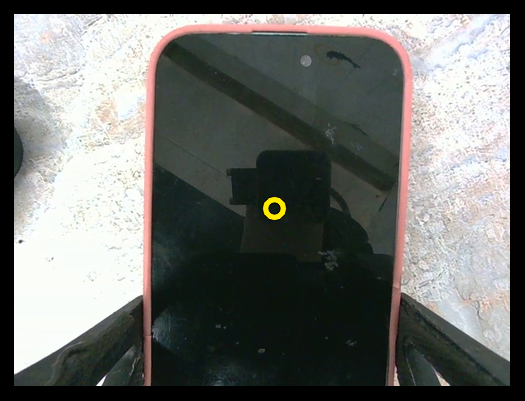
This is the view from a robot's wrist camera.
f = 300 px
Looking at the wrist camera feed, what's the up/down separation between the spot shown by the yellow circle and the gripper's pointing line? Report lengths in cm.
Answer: Up: 3.4cm
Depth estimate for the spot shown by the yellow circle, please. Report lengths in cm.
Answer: 8.3cm
